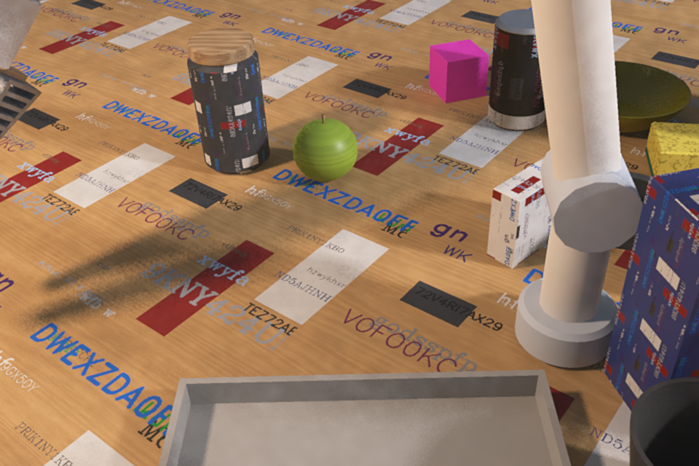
the jar seen at (228,100) distance from lens:
74 centimeters
the can seen at (515,74)–the jar seen at (228,100) distance:
31 centimeters
Euclidean distance the box seen at (519,218) to the cube seen at (458,70):
33 centimeters
d(the spot at (39,333), the spot at (6,62)):
22 centimeters
farther target (the box seen at (519,218), the spot at (6,62)):
The box seen at (519,218)
the cube seen at (458,70) distance to camera:
89 centimeters
line length the spot at (206,389) to the spot at (30,210):
35 centimeters
sensor-to-can seen at (515,74) distance:
81 centimeters
